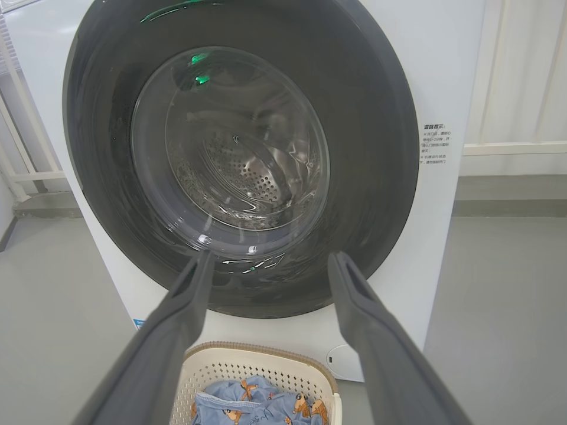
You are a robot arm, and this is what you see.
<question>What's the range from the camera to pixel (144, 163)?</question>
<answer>The depth is 423 millimeters.</answer>
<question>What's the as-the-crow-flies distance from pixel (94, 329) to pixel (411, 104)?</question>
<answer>Looks like 882 millimeters.</answer>
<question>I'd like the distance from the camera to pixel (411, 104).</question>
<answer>Close to 276 millimeters.</answer>
